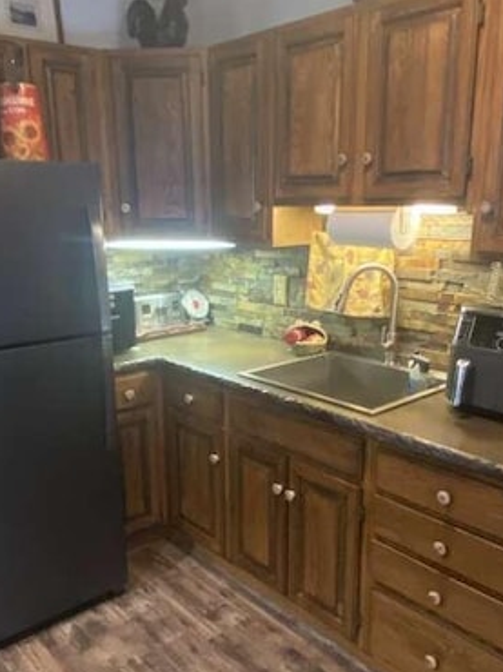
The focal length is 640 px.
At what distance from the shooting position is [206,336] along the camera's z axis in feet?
9.97

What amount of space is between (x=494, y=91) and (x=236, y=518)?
1.69m

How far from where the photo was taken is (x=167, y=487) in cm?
277

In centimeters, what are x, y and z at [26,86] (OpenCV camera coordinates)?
(-79, -86, 230)

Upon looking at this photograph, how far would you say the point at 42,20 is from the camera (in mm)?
2783

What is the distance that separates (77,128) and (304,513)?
174 centimetres

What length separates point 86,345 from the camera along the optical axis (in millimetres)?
2186

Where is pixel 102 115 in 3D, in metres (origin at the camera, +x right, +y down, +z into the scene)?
(-0.60, -0.88, 2.65)

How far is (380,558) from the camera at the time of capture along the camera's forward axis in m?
1.89

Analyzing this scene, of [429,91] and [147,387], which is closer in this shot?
[429,91]

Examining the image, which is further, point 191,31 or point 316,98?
point 191,31

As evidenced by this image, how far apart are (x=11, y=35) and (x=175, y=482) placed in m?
1.97

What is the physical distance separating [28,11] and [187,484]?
2078 mm

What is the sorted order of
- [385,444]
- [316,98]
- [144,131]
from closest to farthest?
[385,444] < [316,98] < [144,131]

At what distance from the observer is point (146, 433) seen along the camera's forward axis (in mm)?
2668

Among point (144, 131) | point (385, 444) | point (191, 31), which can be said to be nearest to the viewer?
point (385, 444)

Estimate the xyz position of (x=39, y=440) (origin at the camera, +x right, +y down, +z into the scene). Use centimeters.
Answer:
(-71, 36, 211)

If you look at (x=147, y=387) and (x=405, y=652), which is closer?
(x=405, y=652)

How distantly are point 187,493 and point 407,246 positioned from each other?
4.46ft

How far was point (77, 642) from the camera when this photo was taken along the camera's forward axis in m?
2.22

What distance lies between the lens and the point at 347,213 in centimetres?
230

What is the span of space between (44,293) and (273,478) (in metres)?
1.01

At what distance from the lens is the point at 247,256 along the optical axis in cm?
306
